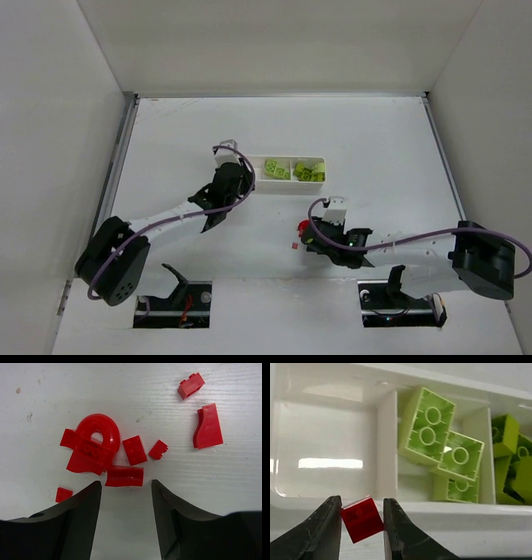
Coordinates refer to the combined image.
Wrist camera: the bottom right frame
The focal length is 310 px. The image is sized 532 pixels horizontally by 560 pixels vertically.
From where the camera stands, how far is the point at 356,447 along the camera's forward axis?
0.249 meters

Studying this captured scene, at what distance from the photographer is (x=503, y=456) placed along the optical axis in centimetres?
29.0

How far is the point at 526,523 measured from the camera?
1.036 feet

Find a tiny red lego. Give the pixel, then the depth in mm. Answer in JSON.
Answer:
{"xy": [361, 519], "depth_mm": 141}

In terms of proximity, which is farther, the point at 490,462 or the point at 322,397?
the point at 490,462

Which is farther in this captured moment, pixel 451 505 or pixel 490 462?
pixel 490 462

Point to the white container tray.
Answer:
(274, 447)

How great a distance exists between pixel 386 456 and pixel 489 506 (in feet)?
0.267

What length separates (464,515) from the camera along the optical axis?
285mm

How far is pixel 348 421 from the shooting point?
250 mm

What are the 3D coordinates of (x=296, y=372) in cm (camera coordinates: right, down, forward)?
(-6.9, -5.8, 20.0)

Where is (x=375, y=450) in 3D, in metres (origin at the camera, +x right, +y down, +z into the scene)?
(-0.021, -0.009, 0.255)

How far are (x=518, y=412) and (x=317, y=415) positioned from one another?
17.5 centimetres

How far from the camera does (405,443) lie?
0.700 feet

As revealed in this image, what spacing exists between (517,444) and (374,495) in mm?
151

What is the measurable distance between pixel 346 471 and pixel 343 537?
51mm

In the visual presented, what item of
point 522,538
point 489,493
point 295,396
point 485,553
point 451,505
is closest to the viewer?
point 451,505

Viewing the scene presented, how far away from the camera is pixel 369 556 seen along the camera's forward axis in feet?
0.788

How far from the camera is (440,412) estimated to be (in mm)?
235
